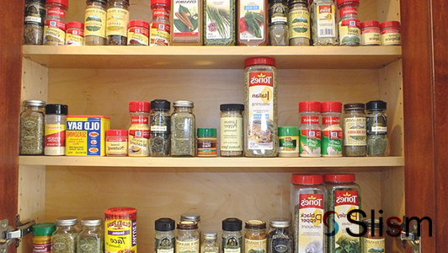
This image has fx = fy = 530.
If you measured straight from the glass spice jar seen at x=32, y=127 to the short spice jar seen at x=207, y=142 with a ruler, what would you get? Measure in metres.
0.353 m
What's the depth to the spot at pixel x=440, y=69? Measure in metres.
0.946 m
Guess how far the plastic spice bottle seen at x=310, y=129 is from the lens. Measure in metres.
1.052 m
